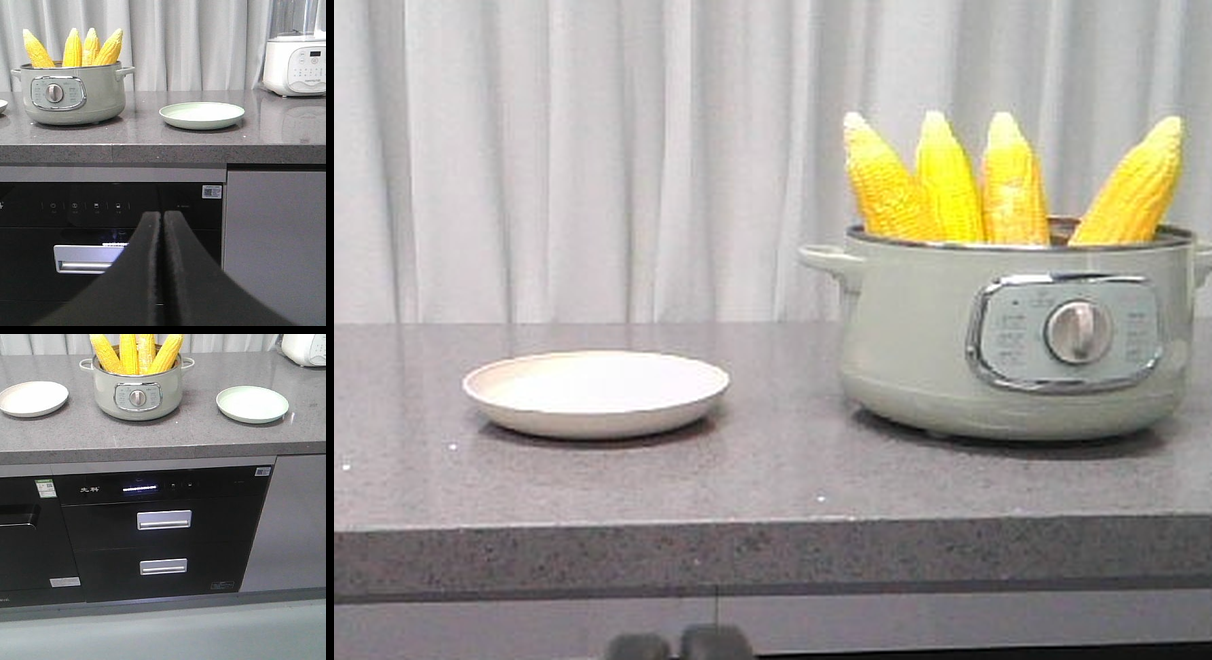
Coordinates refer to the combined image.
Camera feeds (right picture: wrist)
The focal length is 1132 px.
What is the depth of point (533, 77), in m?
1.165
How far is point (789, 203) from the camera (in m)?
1.192
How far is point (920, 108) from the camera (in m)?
1.176
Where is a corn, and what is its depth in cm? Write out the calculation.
Location: (1007, 177)
Edges: (979, 182), (1040, 176)
Size in pixels = sqrt((1040 - 979)**2 + (182 - 176)**2) = 61 px
Physical size ~ 4.5 cm
Distance = focal length * physical size / size in pixels = 1132 * 4.5 / 61 = 83.5 cm
